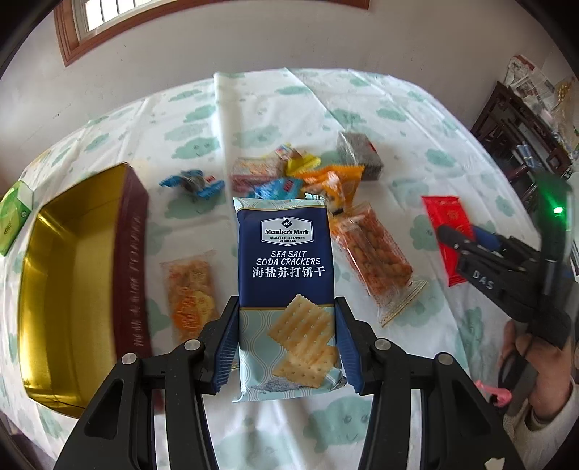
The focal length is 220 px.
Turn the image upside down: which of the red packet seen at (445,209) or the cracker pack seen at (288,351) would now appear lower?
The red packet.

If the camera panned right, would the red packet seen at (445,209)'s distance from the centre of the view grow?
No.

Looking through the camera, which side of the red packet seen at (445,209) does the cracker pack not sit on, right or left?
Right.

